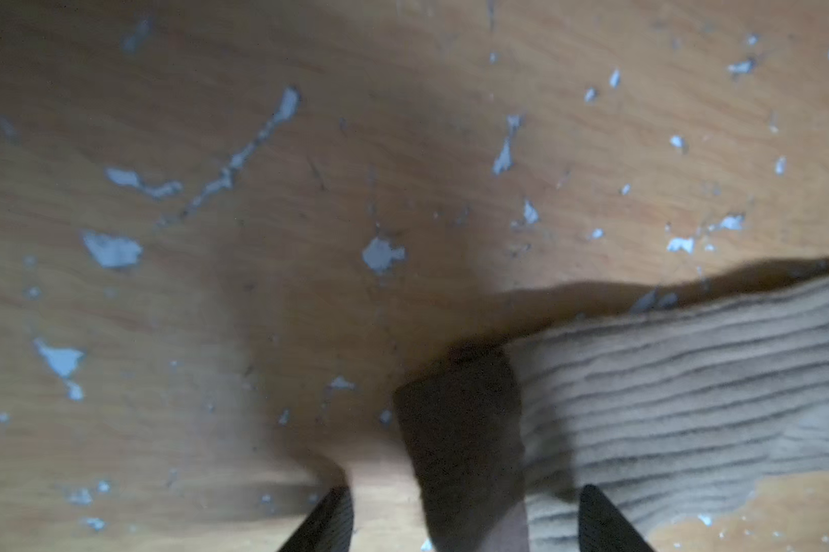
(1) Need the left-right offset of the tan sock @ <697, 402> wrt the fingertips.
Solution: From here, 8.0 centimeters right.
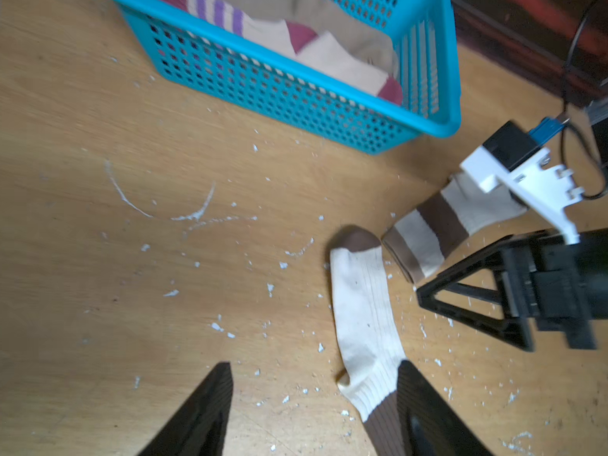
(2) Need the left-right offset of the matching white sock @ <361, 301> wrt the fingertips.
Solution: From here, 6.4 centimeters right.
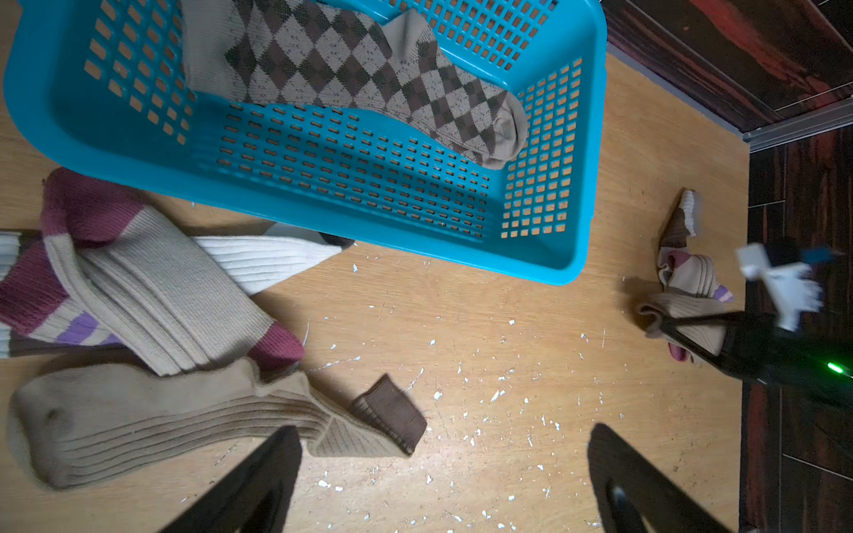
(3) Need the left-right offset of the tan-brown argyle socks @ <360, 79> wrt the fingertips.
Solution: From here, 6.8 centimeters left.
